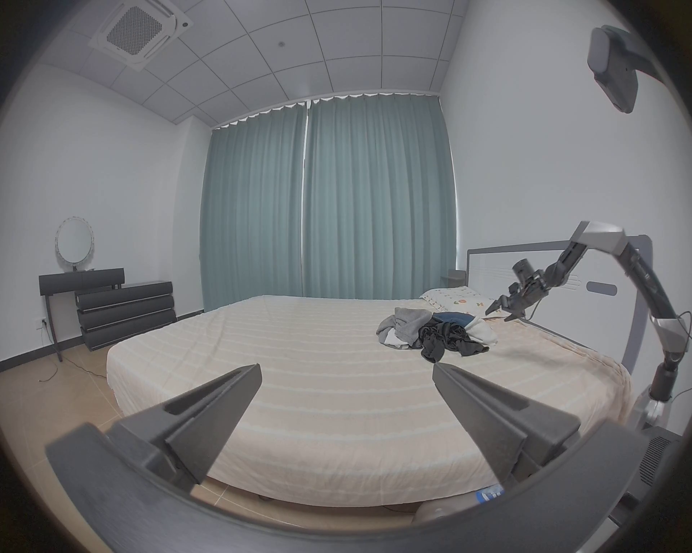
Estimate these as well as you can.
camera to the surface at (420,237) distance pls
1.9 m
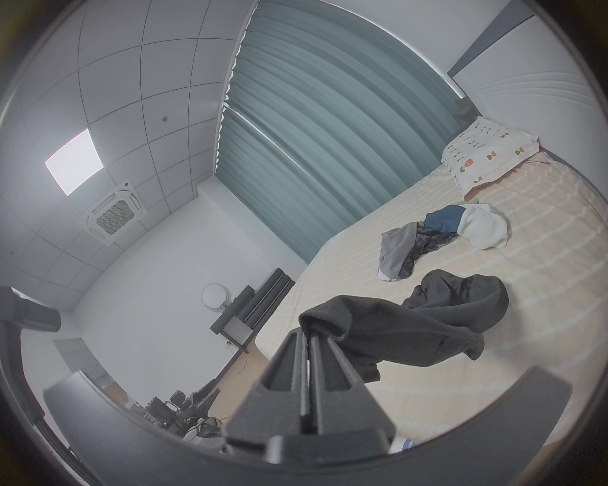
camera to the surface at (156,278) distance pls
2.4 m
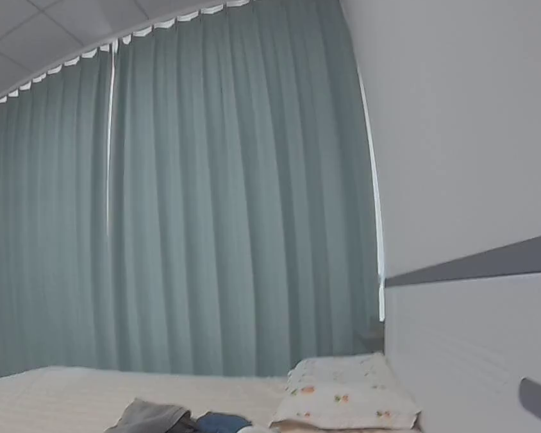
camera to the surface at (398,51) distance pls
1.1 m
